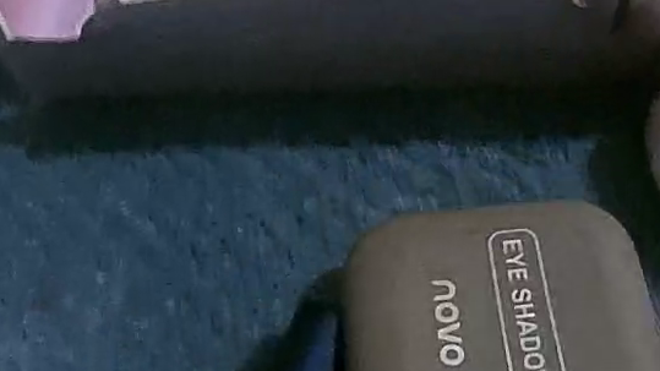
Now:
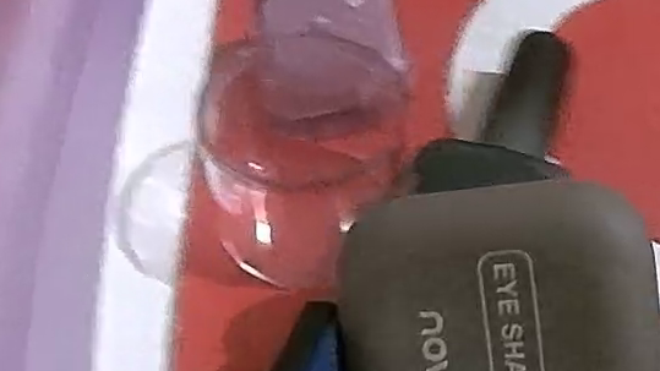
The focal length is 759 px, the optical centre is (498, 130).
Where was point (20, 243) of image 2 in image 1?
out of view
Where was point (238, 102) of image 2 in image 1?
out of view
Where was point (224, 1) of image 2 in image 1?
out of view
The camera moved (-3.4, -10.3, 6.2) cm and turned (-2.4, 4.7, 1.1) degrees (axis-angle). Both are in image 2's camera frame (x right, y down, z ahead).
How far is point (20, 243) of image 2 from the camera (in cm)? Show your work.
Same point in image 1: out of view, so can't triangulate
Estimated depth ≈ 13.4 cm
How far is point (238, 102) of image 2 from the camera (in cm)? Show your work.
Same point in image 1: out of view, so can't triangulate
Estimated depth ≈ 17.5 cm
